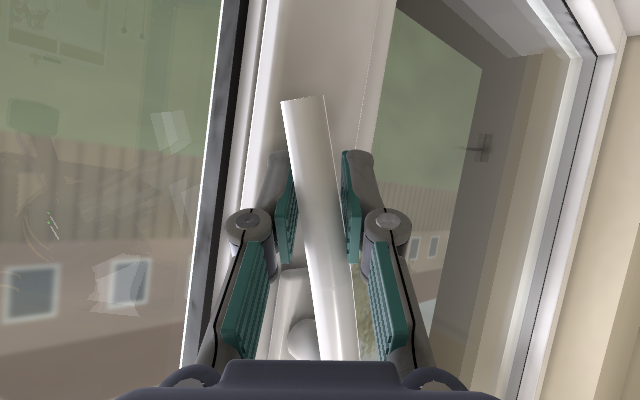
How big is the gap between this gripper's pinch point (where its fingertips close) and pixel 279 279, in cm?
5.8

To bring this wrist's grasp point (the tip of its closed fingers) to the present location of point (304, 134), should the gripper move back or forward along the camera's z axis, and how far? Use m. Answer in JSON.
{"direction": "back", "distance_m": 0.029}

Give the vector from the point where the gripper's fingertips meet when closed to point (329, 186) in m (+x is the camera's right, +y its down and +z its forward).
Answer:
(0.003, -0.002, -0.023)

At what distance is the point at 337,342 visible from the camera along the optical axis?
0.434 feet

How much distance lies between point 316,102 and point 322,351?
102 mm

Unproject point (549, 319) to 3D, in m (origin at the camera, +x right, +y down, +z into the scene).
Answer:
(0.484, 0.252, 0.682)

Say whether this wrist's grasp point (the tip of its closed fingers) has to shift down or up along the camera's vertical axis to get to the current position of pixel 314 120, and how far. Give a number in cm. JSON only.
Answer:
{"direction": "up", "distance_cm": 2.3}

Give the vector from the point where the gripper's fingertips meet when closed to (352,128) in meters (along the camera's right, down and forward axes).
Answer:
(0.018, -0.037, 0.047)

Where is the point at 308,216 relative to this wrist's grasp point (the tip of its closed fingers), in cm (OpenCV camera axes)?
(-0.4, 0.9, -2.0)

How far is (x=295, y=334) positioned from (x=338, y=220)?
76mm

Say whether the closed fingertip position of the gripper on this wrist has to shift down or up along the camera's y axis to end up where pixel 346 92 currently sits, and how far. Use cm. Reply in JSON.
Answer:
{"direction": "up", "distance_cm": 5.5}

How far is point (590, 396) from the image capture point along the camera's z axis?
0.665 meters

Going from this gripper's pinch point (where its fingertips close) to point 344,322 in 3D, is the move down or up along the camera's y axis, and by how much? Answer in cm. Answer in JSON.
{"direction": "down", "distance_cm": 5.2}

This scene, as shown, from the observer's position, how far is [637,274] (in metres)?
0.787

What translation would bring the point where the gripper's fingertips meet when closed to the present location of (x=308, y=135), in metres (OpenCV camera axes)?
(-0.004, -0.018, -0.029)

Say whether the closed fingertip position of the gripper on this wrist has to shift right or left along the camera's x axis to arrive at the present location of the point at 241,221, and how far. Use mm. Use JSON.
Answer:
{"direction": "left", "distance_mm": 25}

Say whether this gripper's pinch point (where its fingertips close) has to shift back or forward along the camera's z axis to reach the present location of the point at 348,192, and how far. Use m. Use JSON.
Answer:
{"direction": "back", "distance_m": 0.020}

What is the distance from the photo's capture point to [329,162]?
11.3 centimetres

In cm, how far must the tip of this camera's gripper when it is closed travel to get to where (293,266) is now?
5.6
